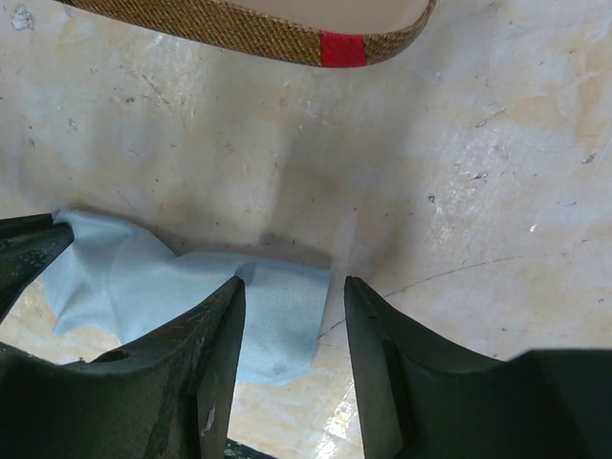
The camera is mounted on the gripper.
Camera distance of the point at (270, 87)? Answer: Roughly 13.0 cm from the viewpoint.
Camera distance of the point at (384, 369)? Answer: Roughly 8.3 cm from the viewpoint.
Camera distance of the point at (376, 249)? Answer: Roughly 14.4 cm from the viewpoint.
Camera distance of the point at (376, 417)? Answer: Roughly 9.2 cm from the viewpoint.
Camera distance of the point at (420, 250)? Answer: Roughly 14.1 cm from the viewpoint.
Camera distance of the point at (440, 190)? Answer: Roughly 13.2 cm from the viewpoint.
